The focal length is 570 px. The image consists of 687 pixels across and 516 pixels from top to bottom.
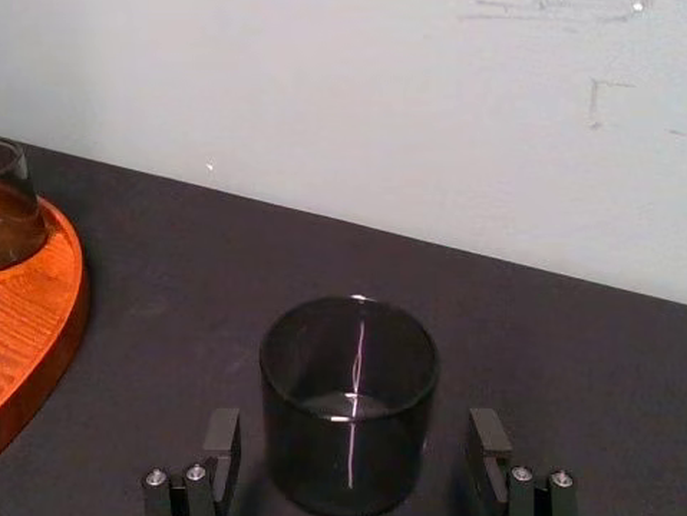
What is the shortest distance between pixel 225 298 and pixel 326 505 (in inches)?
6.00

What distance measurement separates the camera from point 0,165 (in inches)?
13.50

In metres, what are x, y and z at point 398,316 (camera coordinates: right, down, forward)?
(0.023, 0.024, 0.237)

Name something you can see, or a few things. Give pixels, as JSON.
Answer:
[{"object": "glass", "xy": [347, 403]}]

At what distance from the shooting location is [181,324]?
31.0cm

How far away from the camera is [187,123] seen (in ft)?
1.414

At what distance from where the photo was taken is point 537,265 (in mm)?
377

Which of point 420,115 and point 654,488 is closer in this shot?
point 654,488

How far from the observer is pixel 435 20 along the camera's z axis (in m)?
0.327

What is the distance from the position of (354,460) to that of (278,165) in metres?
0.268

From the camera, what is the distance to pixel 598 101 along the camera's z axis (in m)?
0.314

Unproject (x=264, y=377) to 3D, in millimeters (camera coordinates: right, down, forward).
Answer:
(-28, 42, 199)

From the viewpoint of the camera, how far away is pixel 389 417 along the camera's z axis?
0.605 feet

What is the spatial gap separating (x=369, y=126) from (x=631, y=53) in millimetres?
157

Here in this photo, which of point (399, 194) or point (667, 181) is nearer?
point (667, 181)

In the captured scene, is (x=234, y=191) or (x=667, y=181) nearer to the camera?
(x=667, y=181)

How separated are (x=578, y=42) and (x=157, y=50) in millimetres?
286

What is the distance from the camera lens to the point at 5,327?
0.295 meters
